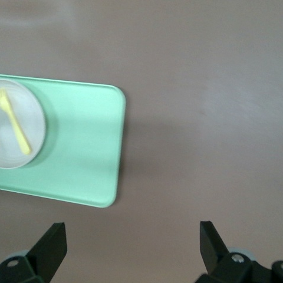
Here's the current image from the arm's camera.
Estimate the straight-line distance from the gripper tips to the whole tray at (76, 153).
Looks like 37.4 cm.

